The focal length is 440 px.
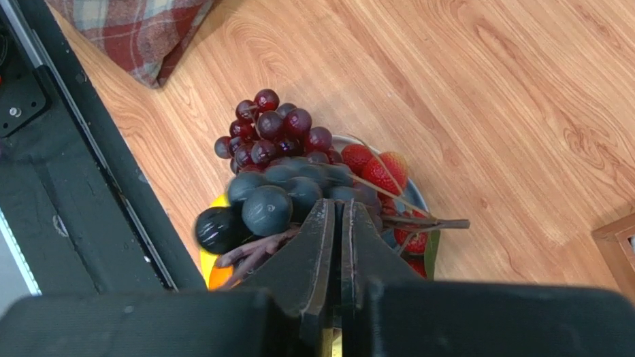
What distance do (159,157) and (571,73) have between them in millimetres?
408

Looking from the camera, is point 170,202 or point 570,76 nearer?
point 570,76

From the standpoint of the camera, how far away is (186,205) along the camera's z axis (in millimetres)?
449

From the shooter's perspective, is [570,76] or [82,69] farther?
[82,69]

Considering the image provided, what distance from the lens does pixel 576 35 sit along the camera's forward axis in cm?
38.5

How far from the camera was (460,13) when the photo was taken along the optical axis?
0.41 metres

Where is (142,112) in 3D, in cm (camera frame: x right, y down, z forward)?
(-18.4, -7.0, 46.9)

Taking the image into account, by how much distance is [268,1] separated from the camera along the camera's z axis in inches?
17.75

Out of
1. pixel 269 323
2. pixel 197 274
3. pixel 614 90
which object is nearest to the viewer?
pixel 269 323

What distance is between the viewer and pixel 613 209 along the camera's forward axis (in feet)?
1.20

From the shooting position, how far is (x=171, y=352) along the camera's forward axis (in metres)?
0.03

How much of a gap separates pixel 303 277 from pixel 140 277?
412 millimetres

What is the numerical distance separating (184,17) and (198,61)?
1.87 inches

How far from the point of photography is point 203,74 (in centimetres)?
45.8

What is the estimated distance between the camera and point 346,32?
0.43m

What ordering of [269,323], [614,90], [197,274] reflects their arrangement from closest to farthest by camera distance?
[269,323] → [614,90] → [197,274]

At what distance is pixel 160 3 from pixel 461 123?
316 millimetres

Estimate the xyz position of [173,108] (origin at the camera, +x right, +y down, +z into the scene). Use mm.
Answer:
(-150, -74, 462)

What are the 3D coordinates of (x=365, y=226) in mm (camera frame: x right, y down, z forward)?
(13, 13, 117)

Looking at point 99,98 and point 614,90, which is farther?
point 99,98

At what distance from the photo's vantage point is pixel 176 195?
0.45 metres

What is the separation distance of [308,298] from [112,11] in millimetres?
488

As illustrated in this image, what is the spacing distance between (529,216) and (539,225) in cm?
1.1
